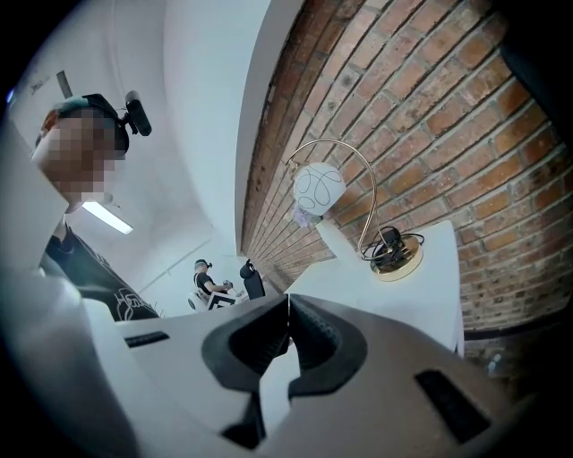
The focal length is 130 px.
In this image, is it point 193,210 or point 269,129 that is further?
point 193,210

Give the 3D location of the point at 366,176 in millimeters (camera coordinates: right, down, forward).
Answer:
(239, -159, 364)

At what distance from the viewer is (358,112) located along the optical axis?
10.65 inches

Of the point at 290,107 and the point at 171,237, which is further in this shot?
the point at 171,237

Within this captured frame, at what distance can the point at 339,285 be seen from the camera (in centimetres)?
44.6

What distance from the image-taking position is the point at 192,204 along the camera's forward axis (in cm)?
293.9

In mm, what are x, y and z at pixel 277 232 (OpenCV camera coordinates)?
(-77, 27, 1030)

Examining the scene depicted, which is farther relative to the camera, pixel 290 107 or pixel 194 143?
pixel 194 143

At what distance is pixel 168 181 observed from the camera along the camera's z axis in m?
1.902

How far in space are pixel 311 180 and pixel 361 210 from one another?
10.39 inches

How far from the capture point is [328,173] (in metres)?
0.280

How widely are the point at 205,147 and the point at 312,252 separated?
1.016m

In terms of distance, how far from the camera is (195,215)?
9.664 feet

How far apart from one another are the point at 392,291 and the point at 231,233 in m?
1.804

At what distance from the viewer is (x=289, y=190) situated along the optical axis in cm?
66.0

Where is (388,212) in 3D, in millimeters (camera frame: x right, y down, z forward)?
(318, -51, 372)

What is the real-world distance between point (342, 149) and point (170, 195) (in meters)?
3.157

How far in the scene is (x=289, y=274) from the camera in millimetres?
1416

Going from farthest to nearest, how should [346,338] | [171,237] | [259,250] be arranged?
[171,237]
[259,250]
[346,338]

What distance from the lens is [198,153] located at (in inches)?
37.30

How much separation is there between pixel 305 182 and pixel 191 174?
2.244 meters

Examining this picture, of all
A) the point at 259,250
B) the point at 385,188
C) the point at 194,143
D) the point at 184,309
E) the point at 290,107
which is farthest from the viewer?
the point at 184,309

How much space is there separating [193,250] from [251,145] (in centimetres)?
299.3
